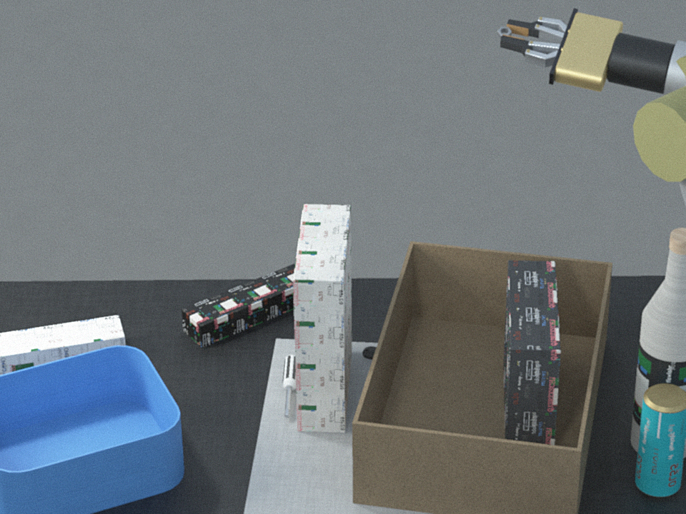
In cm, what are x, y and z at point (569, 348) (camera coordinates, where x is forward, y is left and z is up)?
(257.8, -29.2, -11.8)

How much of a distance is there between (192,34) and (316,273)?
3.015 metres

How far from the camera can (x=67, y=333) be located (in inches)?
100.46

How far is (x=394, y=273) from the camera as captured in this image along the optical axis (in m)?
4.338

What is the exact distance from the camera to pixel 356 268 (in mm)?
4352

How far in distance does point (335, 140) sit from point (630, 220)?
2.481 feet

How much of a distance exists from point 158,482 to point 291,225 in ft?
7.159

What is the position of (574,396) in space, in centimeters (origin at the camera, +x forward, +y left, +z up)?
(249.5, -29.0, -17.4)

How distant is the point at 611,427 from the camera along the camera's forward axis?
2.449 metres

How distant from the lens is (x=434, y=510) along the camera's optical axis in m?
2.316

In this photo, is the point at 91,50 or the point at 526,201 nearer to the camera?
the point at 526,201

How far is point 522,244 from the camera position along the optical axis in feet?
14.520

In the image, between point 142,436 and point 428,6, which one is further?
point 428,6

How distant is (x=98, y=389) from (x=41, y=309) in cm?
23.7

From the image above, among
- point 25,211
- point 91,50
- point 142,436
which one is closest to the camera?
point 142,436

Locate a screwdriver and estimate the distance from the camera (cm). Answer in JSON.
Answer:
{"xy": [289, 381], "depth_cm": 250.2}

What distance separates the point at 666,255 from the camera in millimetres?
4386

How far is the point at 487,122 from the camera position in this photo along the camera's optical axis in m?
4.869
